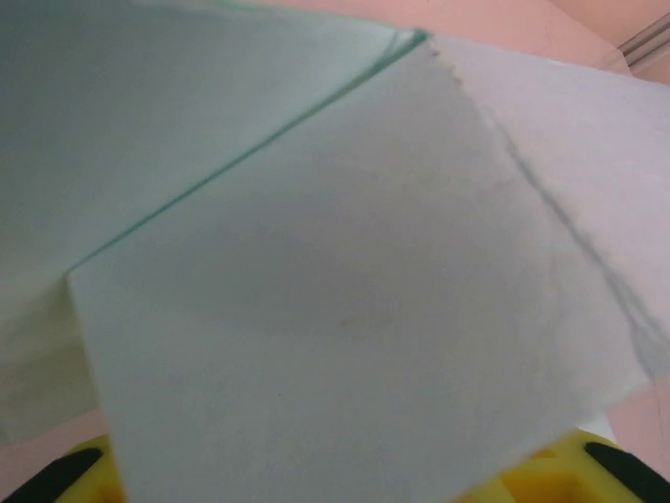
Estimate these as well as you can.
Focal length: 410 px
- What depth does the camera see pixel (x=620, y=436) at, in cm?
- Around 27.1 centimetres.
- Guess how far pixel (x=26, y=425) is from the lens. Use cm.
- Around 11.4 centimetres.
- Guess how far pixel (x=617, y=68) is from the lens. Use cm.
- Around 58.4 centimetres.
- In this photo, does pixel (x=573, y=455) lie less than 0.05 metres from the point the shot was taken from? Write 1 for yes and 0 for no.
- 0
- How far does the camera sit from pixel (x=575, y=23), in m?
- Around 0.544 metres.
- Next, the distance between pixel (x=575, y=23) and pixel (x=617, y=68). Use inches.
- Around 4.0 inches.
